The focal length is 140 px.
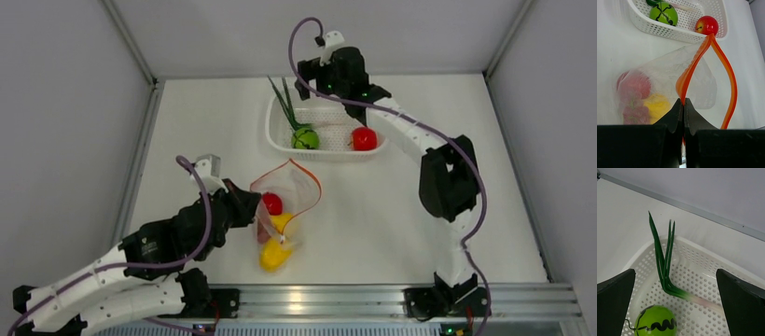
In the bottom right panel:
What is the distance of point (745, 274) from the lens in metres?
0.251

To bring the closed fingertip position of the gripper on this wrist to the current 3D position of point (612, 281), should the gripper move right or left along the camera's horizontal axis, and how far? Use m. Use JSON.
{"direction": "left", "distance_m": 0.046}

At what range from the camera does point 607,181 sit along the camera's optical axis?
522 millimetres

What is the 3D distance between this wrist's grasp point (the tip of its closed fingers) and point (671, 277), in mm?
205

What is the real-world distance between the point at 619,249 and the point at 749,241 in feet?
1.198

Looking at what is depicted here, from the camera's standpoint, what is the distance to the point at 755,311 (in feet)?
0.249

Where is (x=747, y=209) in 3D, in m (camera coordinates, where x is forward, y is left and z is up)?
(0.329, -0.159, 0.103)

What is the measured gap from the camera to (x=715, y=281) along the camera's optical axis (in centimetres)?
33.1

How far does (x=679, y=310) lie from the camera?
316 millimetres

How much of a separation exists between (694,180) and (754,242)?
22.1 centimetres

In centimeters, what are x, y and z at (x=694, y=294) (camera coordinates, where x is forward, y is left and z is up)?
(32.7, -3.3, -10.1)

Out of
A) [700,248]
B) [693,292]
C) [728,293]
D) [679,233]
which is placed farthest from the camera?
[679,233]

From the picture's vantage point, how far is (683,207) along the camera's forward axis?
0.433 metres

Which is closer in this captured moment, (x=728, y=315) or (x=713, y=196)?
(x=728, y=315)

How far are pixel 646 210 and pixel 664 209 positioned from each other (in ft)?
0.204

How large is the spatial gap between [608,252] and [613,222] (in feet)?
0.349

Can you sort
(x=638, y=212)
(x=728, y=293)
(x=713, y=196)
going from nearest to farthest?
1. (x=728, y=293)
2. (x=713, y=196)
3. (x=638, y=212)

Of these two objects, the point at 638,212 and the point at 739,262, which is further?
the point at 638,212

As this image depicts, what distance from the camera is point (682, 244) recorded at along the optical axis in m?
0.300

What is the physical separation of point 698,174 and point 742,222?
173 mm

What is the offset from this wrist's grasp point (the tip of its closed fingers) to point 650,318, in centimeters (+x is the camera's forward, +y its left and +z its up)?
(9.5, 5.0, -9.8)

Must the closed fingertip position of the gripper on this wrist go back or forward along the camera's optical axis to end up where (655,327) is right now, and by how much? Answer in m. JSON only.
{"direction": "forward", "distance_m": 0.087}

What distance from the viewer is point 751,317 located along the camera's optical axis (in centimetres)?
8.0

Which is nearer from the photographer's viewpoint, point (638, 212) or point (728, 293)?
point (728, 293)

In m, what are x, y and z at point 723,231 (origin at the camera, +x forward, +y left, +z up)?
(0.386, -0.120, 0.058)

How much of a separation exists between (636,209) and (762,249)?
0.391m

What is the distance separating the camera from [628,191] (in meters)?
0.488
